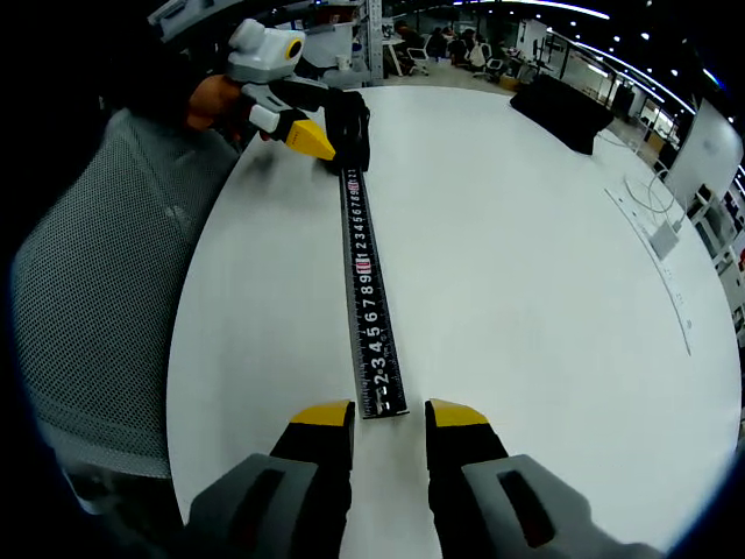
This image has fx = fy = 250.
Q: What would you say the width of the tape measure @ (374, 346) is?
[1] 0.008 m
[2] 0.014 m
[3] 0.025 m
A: 3
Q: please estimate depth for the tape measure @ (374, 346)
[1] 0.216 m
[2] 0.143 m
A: 2
